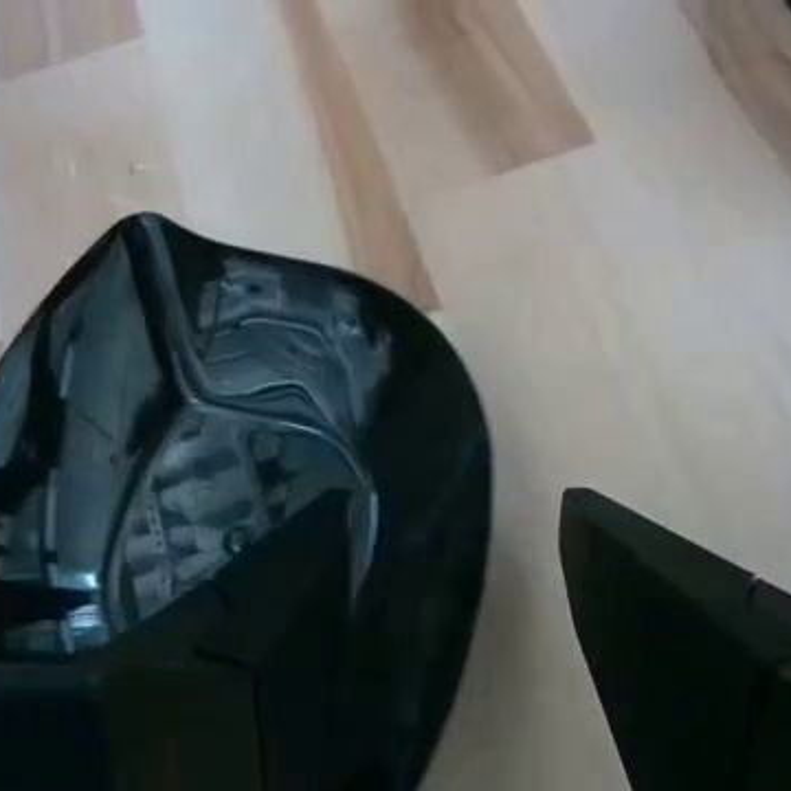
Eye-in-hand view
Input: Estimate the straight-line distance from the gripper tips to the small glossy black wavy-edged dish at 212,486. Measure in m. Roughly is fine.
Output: 0.04 m.
